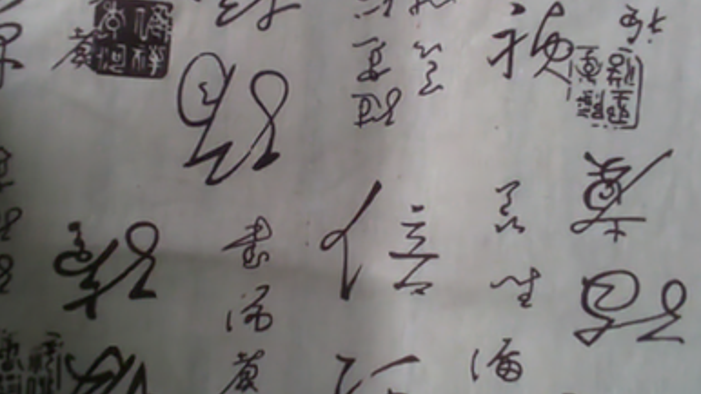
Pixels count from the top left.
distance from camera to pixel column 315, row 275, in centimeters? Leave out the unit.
30.7
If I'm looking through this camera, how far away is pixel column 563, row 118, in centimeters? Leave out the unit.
31.7
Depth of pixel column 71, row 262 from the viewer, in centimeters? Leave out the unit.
30.2
